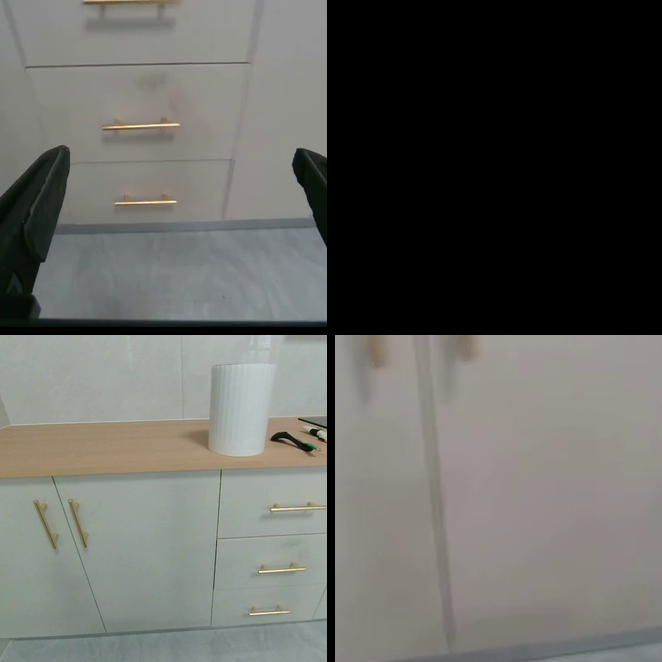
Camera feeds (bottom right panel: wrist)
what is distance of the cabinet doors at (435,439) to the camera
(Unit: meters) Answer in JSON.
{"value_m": 0.555}
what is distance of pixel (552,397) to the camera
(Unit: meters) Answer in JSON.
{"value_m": 0.558}
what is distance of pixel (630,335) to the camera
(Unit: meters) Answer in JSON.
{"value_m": 0.538}
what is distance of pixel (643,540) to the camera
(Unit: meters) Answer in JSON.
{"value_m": 0.706}
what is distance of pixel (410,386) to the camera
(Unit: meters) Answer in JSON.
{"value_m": 0.516}
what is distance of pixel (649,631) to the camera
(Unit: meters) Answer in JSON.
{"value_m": 0.898}
